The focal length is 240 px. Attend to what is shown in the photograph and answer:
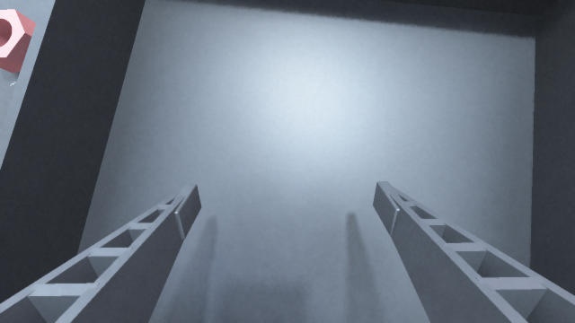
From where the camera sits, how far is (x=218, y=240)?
16.0 centimetres

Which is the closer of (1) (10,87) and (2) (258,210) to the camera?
(2) (258,210)

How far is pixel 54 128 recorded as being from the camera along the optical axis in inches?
5.39

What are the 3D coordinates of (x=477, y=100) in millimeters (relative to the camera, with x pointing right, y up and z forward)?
(133, 43, 165)

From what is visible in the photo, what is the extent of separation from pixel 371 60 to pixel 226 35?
111mm

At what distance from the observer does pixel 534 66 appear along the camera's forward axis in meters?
0.17

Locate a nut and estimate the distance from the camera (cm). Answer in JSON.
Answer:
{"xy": [17, 41], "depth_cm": 17.0}

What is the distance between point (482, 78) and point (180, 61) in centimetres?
22.1

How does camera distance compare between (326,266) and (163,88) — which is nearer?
(326,266)

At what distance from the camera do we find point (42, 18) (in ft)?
0.41

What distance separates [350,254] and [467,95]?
138mm

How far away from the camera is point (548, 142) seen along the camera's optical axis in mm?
149

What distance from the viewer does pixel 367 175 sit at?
0.529 ft

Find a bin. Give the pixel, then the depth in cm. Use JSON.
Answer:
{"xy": [291, 144], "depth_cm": 16.7}

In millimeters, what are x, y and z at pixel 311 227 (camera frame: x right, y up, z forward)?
(16, -44, 158)

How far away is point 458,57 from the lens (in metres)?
0.17

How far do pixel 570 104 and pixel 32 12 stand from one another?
396mm

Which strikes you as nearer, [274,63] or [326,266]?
[326,266]

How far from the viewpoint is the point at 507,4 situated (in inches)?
6.54
